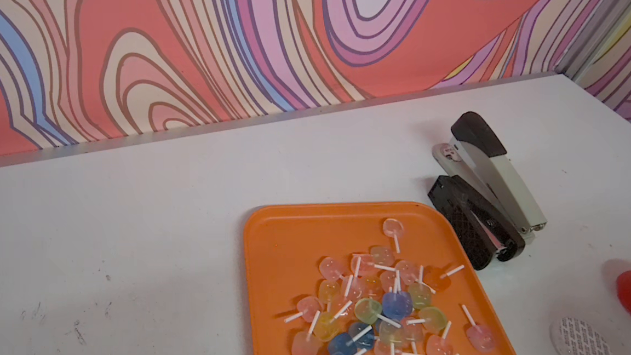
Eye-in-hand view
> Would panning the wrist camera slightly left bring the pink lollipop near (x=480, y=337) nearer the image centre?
no
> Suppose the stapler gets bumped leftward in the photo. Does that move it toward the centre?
yes
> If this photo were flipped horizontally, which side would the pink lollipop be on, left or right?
left
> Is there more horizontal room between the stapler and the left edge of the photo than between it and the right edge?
yes
